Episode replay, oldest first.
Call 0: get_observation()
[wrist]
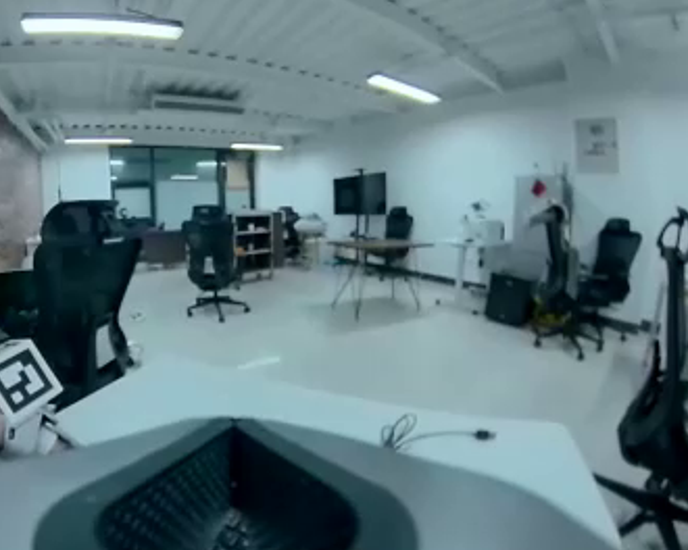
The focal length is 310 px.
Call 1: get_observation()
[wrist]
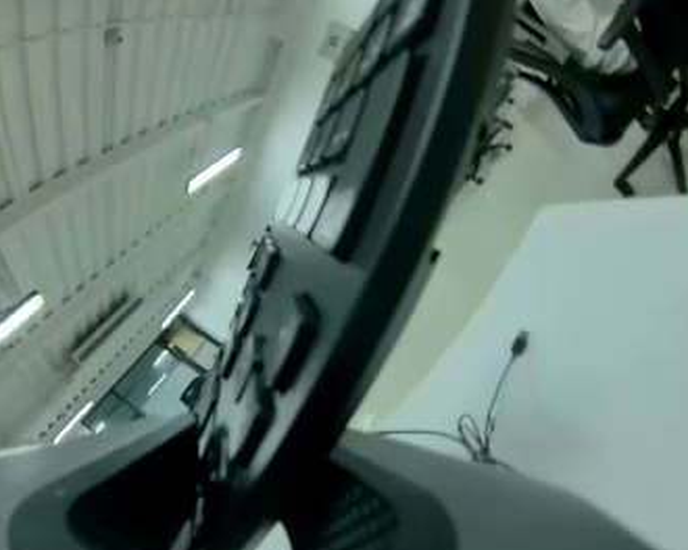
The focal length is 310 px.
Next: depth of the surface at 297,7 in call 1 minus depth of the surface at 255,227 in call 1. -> -2.22m
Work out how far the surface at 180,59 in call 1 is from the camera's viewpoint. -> 2.15m
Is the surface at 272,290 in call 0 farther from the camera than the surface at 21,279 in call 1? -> yes
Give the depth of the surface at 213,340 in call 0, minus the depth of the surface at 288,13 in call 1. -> -0.70m
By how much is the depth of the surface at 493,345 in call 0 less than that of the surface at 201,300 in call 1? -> 2.46m
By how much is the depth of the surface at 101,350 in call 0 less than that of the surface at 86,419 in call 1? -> 2.61m
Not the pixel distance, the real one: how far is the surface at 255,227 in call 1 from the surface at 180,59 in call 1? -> 3.23m
